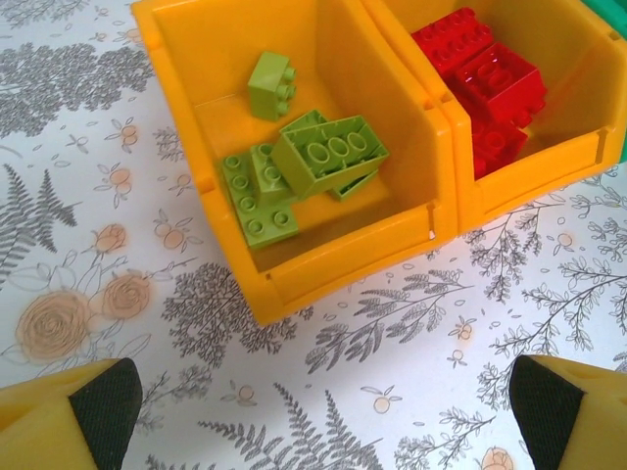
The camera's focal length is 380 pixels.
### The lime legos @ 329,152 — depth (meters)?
about 0.210 metres

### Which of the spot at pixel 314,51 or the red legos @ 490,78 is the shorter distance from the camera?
the red legos @ 490,78

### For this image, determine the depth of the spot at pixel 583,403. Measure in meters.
about 0.069 metres

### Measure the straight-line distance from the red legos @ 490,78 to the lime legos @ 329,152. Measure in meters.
about 0.115 metres

